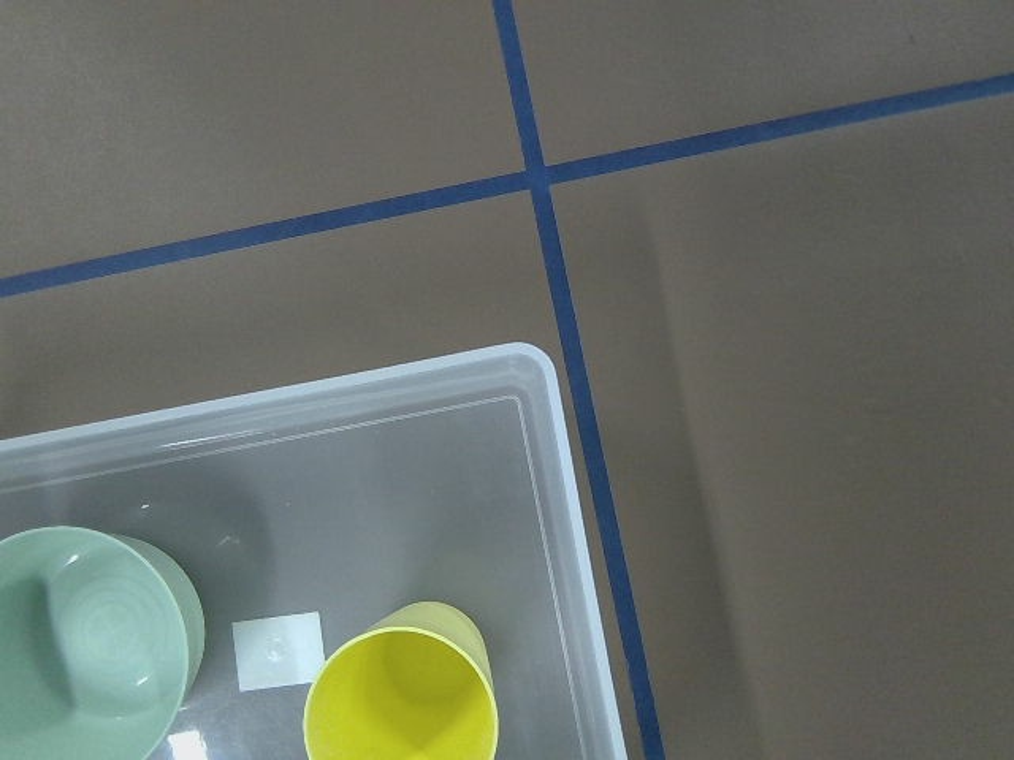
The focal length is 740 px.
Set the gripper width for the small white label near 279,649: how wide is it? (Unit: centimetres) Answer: 4.4
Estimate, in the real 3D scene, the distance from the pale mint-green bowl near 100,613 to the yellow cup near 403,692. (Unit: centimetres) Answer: 16.1
